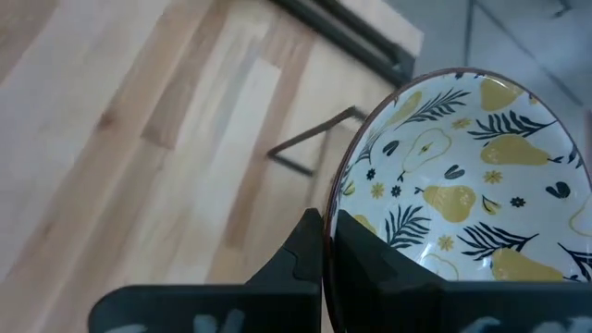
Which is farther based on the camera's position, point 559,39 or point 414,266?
point 559,39

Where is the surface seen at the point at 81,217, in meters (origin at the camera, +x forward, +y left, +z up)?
(0.304, 0.220, -0.051)

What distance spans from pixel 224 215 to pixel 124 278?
0.12 m

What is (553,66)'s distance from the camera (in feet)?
10.39

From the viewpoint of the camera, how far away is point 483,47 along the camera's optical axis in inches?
99.49

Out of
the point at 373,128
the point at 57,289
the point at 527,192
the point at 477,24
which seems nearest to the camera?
the point at 373,128

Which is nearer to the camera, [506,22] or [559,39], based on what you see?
[506,22]

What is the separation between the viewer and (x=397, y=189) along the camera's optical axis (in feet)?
0.46

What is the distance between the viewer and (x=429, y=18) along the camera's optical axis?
221.9 centimetres

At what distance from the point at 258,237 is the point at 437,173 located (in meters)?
0.29

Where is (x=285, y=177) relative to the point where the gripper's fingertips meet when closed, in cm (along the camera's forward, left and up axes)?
(32.1, 2.7, 0.5)

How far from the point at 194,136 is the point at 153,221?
11.3 centimetres

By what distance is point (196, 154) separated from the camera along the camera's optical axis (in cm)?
37.4

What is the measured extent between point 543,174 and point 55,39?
0.44m

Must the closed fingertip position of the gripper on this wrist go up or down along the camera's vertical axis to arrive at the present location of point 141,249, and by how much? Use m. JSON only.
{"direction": "down", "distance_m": 0.070}

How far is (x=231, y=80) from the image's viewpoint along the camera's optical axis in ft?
1.37

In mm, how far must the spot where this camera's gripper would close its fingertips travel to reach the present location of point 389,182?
43

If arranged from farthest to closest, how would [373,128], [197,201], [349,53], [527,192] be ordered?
[349,53], [197,201], [527,192], [373,128]

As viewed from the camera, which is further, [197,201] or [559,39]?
[559,39]

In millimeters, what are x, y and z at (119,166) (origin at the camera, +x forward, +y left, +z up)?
(330, 196, 1)

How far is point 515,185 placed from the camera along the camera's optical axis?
13.4 cm

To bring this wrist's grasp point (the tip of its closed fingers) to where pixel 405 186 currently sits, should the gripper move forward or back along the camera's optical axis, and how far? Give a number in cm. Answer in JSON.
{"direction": "forward", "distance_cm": 3.1}

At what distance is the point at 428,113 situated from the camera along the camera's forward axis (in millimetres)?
122

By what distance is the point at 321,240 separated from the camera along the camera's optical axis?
0.266ft

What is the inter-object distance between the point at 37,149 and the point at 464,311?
0.39 metres

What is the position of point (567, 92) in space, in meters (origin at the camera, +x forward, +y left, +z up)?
(3.199, -2.907, 0.816)

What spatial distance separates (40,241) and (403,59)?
61.0cm
